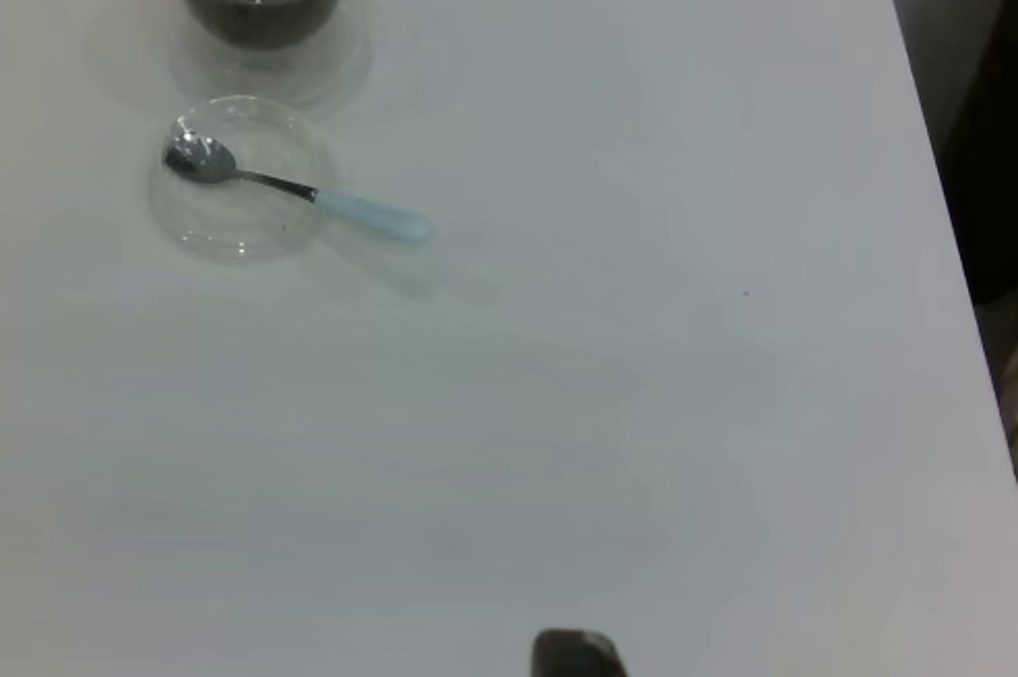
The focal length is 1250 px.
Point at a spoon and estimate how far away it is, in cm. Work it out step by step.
Pixel: (193, 155)
Edges: (165, 145), (420, 241)
Size in pixels = √((420 − 165)² + (241 − 145)²) = 272 px
True size ≈ 13.1 cm
Depth = focal length × true size / size in pixels = 1250 × 13.1 / 272 = 60.2 cm
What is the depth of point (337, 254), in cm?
56.9
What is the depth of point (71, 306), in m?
0.551
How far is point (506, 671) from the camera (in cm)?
47.3
